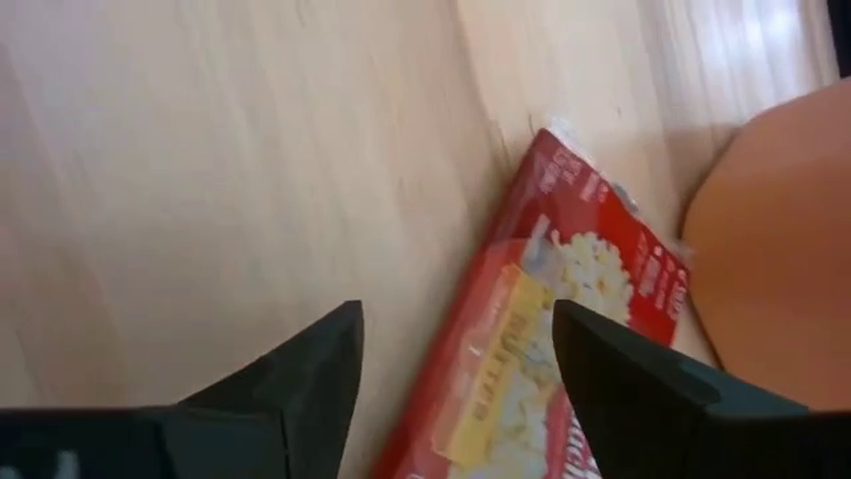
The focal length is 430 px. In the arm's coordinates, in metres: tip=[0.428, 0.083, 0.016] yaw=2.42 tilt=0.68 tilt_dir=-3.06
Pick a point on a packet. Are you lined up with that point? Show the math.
Packet: at (565, 246)
Going straight down, the gripper lands at: (415, 310)
Offset right in the picture ≈ 0.054 m
Offset up in the picture ≈ 0.021 m
Picture right, in the arm's axes = (cos(yaw), sin(yaw)) = (cos(2.42), sin(2.42)) = (-0.751, 0.661)
Picture up, in the arm's axes = (-sin(yaw), cos(yaw)) = (-0.661, -0.751)
Move = offset right × picture right + offset up × picture up = 0.054 × (-0.751, 0.661) + 0.021 × (-0.661, -0.751) = (-0.054, 0.020) m
New position = tip + move = (0.428, 0.083) + (-0.054, 0.020) = (0.374, 0.103) m
Length of the move = √((-0.054)² + 0.020²) = 0.058 m
Lined up (within 0.02 m)? 0.058 ≥ 0.02, so no
